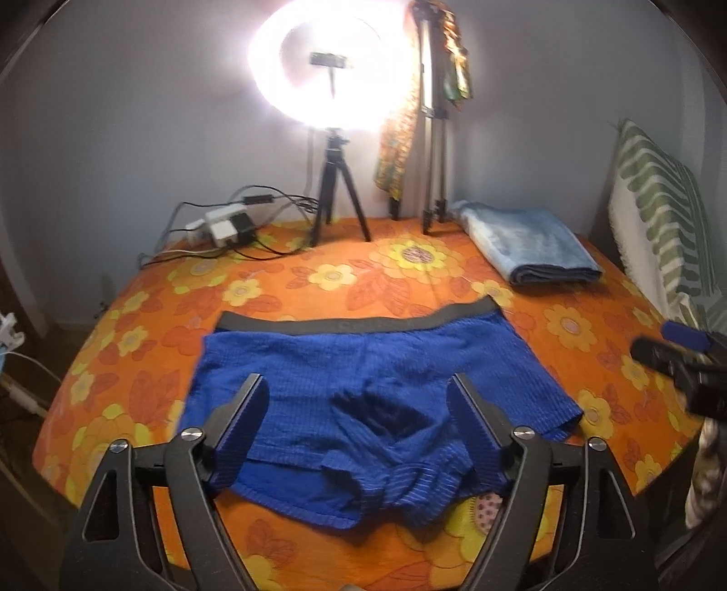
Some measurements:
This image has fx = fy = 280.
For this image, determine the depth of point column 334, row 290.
40.1 cm
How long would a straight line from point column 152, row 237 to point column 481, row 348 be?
80.7 cm
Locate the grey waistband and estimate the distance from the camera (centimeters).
column 355, row 325, 33.8 cm
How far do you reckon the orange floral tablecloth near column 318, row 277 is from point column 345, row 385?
21.7 cm
